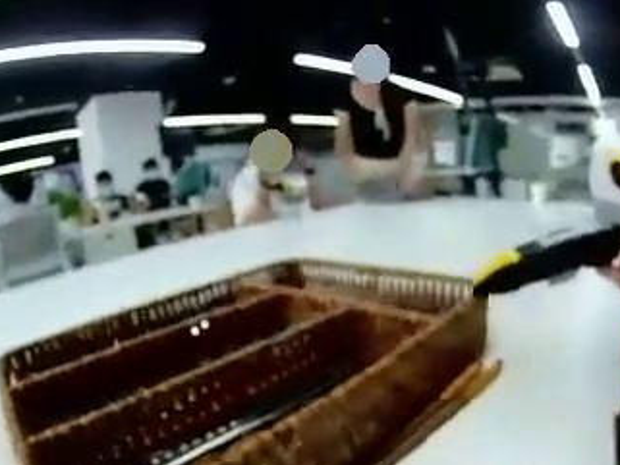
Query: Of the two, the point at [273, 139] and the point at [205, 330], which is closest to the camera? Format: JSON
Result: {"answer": "point at [205, 330]"}
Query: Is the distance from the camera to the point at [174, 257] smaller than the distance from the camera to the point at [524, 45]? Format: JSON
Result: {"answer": true}
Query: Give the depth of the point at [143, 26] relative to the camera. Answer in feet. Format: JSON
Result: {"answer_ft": 10.4}
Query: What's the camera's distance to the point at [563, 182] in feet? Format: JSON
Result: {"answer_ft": 14.9}
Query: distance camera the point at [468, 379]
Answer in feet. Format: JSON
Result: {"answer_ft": 0.9}
